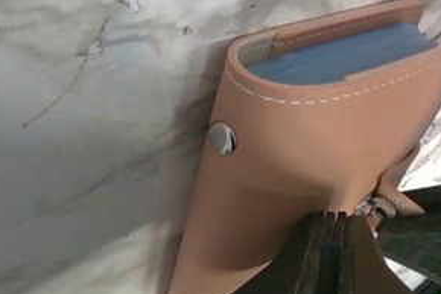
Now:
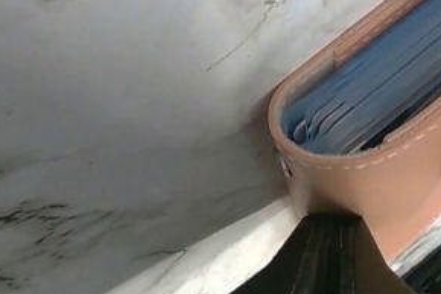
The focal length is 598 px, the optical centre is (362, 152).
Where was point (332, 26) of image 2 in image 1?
[177, 74]
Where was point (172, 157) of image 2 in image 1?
[10, 218]
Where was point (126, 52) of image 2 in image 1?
out of view
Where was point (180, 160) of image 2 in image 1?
[21, 221]
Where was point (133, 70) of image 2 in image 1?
out of view
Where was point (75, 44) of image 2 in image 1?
out of view
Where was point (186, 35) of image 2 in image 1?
out of view
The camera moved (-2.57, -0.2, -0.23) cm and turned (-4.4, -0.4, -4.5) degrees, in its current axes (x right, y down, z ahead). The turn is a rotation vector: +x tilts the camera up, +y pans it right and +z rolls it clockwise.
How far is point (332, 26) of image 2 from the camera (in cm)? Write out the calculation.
Match in image 1: (177, 74)
Lens distortion: small
Without the rotation = (177, 74) rotated by (4.4, 0.4, 4.5) degrees = (188, 13)
Shift in x = 188 − 332 = -144 px
Pixels from centre = 188 − 362 = -174 px
Depth = (focal length × move right − pixels from centre × move ahead) ÷ shift = (598 × (-2.57) − (-174) × (-0.23)) ÷ (-144) = (-1536.86 − 40.02) ÷ (-144) = -1576.88 ÷ (-144) = 11.0 cm
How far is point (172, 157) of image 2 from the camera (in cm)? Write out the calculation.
Match in image 1: (10, 218)
Lens distortion: small
Without the rotation = (10, 218) rotated by (4.4, 0.4, 4.5) degrees = (15, 144)
Shift in x = 15 − 172 = -157 px
Pixels from centre = 15 − 362 = -347 px
Depth = (focal length × move right − pixels from centre × move ahead) ÷ shift = (598 × (-2.57) − (-347) × (-0.23)) ÷ (-157) = (-1536.86 − 79.81) ÷ (-157) = -1616.67 ÷ (-157) = 10.3 cm
